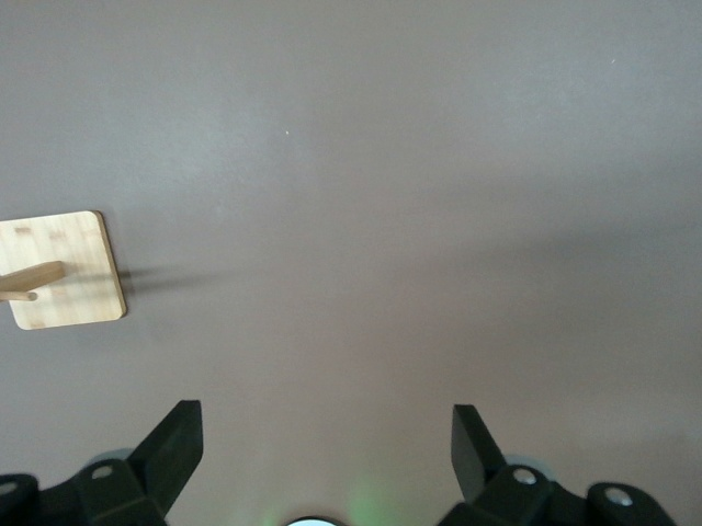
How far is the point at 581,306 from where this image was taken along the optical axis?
61.8 centimetres

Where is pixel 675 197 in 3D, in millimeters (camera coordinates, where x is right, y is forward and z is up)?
(441, 579, 96)

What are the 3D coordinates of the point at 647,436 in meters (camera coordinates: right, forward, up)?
(0.466, 0.669, -0.269)

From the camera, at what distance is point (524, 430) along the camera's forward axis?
0.668m

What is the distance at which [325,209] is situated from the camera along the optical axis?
58.6 cm

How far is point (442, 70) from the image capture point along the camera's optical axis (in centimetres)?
54.1

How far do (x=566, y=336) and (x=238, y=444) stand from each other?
535mm

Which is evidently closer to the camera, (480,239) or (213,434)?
(480,239)

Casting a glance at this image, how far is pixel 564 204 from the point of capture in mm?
582

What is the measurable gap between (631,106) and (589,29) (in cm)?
11.4

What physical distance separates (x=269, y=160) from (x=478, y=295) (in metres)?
0.350

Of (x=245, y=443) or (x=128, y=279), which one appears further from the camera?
(x=245, y=443)

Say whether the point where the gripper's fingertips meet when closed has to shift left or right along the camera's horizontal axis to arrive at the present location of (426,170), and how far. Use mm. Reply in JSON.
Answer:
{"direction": "right", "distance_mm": 107}

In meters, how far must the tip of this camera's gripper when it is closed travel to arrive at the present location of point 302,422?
0.540

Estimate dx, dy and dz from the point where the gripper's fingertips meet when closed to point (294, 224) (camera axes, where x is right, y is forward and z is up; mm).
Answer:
(-73, 427, 123)

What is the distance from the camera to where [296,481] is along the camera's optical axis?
694 mm

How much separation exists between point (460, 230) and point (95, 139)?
1.668 feet

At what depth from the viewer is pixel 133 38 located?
534 millimetres

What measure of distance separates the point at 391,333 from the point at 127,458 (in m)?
0.528

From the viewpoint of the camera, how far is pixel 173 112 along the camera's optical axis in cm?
55.6

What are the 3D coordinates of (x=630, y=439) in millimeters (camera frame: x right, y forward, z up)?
(439, 671, -275)

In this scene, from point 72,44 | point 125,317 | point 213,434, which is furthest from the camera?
point 213,434

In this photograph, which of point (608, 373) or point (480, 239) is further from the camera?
point (608, 373)

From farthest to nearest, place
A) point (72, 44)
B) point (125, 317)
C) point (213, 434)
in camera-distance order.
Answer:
point (213, 434), point (125, 317), point (72, 44)

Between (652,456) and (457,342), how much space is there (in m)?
0.381

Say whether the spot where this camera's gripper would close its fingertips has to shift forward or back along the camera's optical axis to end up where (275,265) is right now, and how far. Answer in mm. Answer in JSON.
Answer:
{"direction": "forward", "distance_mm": 442}

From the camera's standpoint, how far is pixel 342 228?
0.592 meters
